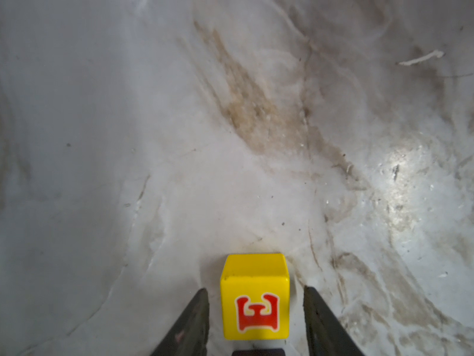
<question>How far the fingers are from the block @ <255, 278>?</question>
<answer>2.0 cm</answer>
